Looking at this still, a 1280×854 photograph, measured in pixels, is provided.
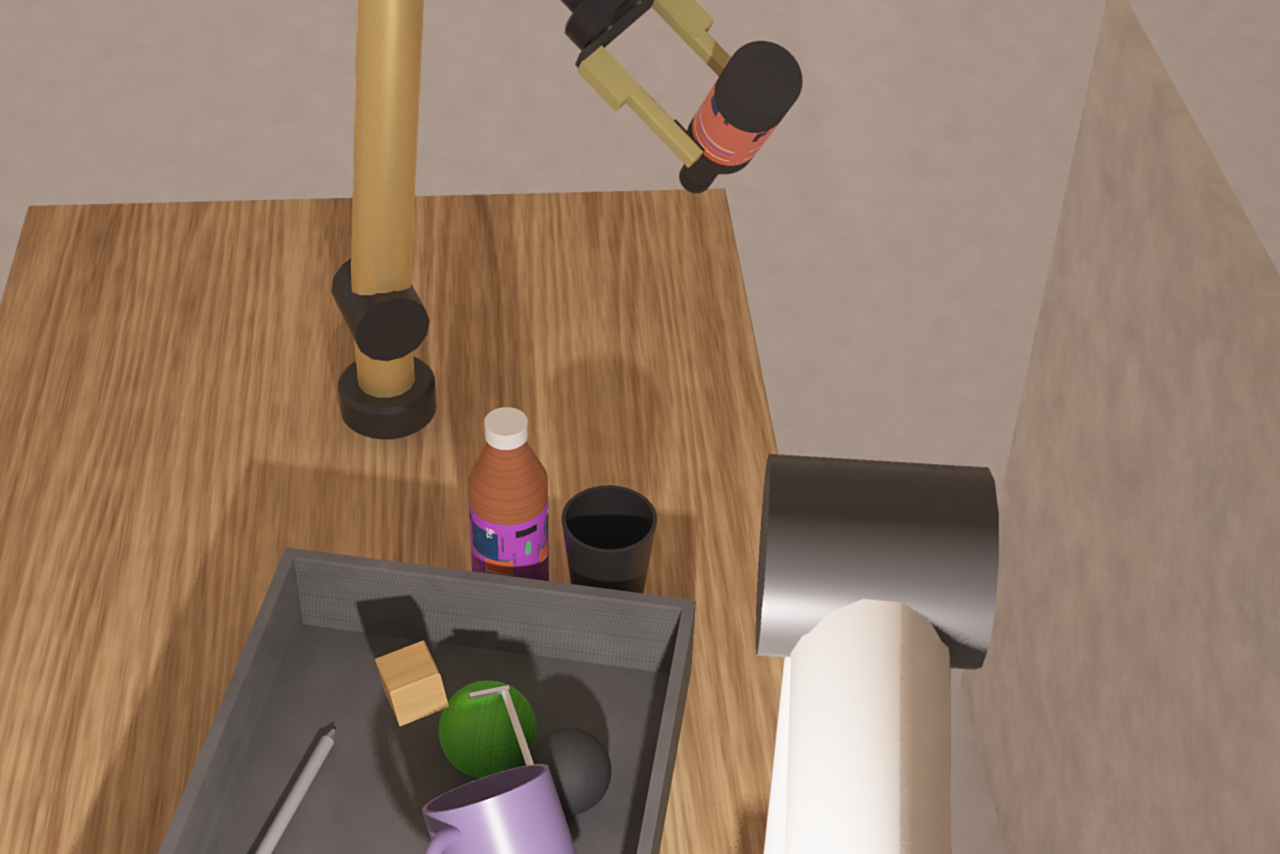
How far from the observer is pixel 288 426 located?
1.557m

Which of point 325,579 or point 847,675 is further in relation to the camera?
point 325,579

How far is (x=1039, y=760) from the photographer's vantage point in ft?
6.714

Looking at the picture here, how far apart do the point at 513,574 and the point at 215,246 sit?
56.4 centimetres

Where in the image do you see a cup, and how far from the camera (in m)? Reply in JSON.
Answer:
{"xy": [609, 529], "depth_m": 1.387}

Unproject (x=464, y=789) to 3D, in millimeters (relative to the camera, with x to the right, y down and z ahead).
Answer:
(-111, 230, 1181)

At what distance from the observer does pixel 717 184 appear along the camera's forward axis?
10.552 ft

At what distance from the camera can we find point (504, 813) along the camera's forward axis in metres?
1.109

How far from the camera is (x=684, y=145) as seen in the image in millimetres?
1512

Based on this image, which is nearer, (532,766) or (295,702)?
(532,766)

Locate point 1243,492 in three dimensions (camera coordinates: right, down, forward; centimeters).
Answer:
(47.4, 5.1, 145.9)

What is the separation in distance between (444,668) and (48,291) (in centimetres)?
59.1

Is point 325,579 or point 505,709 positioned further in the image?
point 325,579

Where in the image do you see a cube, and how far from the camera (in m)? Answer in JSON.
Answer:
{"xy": [412, 683], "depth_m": 1.238}

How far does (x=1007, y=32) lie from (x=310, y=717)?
8.798 feet

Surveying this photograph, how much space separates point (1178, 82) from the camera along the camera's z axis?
3508 mm

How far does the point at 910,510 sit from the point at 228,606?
77.3 centimetres

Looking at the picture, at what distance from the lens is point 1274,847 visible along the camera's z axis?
142.4cm

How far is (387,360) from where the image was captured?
1.495 meters
